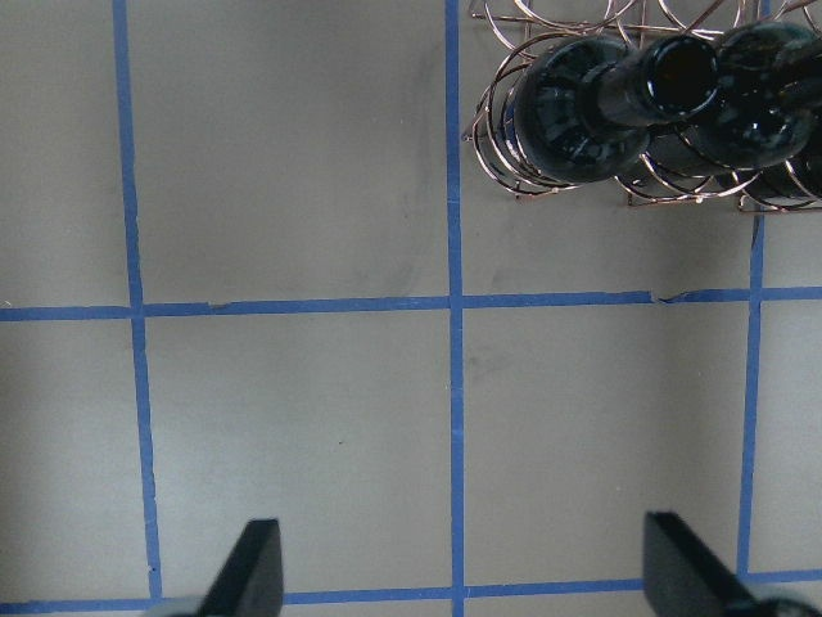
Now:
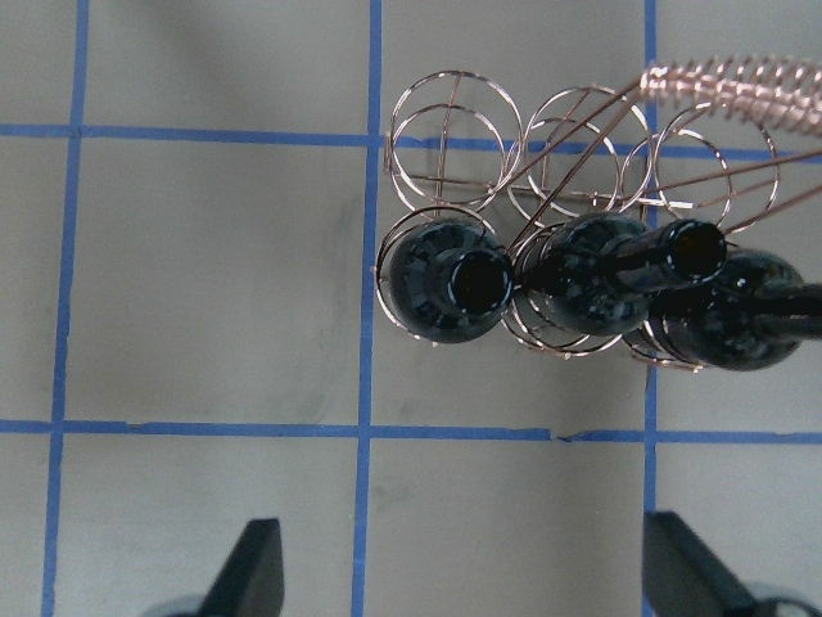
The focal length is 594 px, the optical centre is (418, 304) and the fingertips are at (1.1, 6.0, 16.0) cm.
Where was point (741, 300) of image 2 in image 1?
out of view
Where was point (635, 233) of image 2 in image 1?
[799, 38]
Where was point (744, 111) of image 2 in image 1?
out of view
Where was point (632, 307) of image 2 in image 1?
[791, 133]
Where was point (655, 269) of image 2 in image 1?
out of view
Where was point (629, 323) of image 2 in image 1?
[778, 154]
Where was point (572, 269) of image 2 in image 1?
[726, 90]
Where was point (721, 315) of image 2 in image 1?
out of view
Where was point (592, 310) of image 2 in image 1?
[746, 136]
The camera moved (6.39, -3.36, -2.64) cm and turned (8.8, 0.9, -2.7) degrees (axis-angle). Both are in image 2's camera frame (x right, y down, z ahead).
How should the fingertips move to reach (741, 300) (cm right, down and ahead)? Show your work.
Same point in image 1: out of view, so can't triangulate
Estimated depth ≈ 31.9 cm
Right of the camera = (x − centre x) × depth / focal length = (741 − 418) × 31.9 / 594 = 17.3 cm
Down from the camera = (y − centre y) × depth / focal length = (300 − 304) × 31.9 / 594 = -0.2 cm
From the fingertips = (right, down, depth) − fingertips = (17.3, -0.2, 31.9) − (1.1, 6.0, 16.0) = (16.2, -6.2, 15.9) cm
Would the fingertips close on that exact spot? no
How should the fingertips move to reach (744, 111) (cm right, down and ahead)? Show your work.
Same point in image 1: out of view, so can't triangulate
Estimated depth ≈ 18.1 cm
Right of the camera = (x − centre x) × depth / focal length = (744 − 418) × 18.1 / 594 = 9.9 cm
Down from the camera = (y − centre y) × depth / focal length = (111 − 304) × 18.1 / 594 = -5.9 cm
From the fingertips = (right, down, depth) − fingertips = (9.9, -5.9, 18.1) − (1.1, 6.0, 16.0) = (8.8, -11.9, 2.1) cm
Would the fingertips close on that exact spot? no
